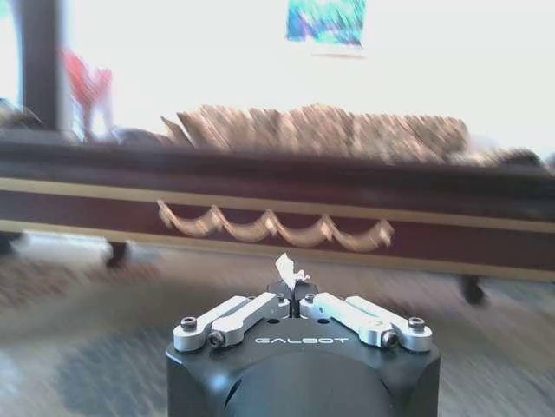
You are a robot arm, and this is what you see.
Is it pixel (x=67, y=174) or pixel (x=273, y=128) that's closer to the camera?
pixel (x=67, y=174)
From where this photo was taken, how far away is pixel (x=457, y=234)?
0.60 m
nearer the camera? pixel (x=31, y=192) or pixel (x=403, y=105)
pixel (x=31, y=192)
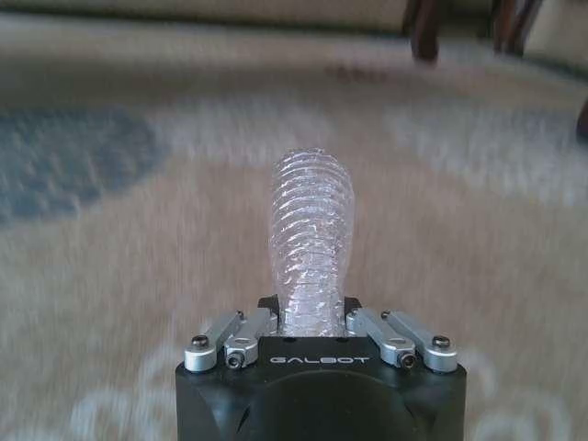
Is it pixel (x=158, y=418) or pixel (x=193, y=325) that's closer to the camera?
pixel (x=158, y=418)
